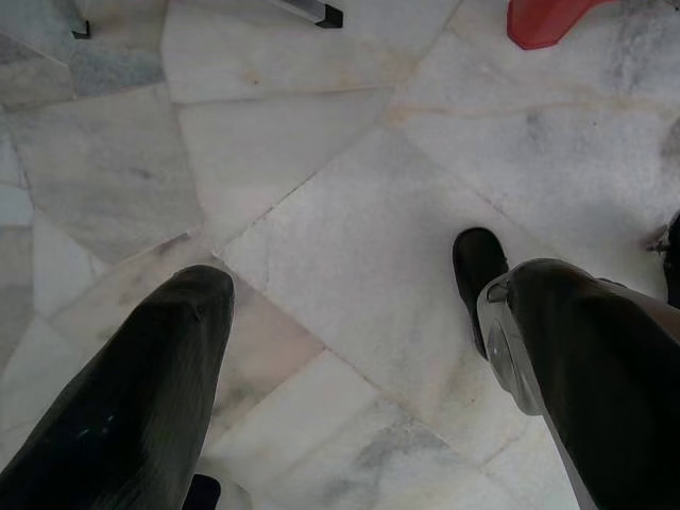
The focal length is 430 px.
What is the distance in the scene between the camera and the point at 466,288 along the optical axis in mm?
606

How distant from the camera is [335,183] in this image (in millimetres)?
647

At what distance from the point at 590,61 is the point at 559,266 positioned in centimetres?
61.7

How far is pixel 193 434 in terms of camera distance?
0.07m

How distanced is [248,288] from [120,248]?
234 mm

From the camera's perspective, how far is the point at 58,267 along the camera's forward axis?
0.75m

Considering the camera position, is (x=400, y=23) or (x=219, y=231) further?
(x=219, y=231)

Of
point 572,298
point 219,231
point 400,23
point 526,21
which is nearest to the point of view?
point 572,298

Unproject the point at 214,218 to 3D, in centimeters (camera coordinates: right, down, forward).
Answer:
(-21.0, -5.6, 68.5)

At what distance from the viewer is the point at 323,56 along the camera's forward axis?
0.63 meters

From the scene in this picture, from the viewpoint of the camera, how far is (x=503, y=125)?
601 millimetres

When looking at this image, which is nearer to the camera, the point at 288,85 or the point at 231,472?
the point at 288,85

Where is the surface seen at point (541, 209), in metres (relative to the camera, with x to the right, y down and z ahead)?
(0.271, -0.061, 0.605)

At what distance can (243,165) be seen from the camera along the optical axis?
0.67m

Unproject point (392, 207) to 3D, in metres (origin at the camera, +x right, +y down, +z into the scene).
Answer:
(0.067, -0.067, 0.637)

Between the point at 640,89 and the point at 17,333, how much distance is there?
1079 mm

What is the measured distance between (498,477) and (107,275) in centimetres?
71.1

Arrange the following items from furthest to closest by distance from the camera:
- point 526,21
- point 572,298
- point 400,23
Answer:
point 400,23
point 526,21
point 572,298

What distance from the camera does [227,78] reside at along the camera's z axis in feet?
2.15

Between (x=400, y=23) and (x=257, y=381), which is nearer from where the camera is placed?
(x=400, y=23)

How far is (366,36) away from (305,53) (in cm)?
9.1

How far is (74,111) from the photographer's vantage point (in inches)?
27.87

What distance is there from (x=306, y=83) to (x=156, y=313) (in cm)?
62.4
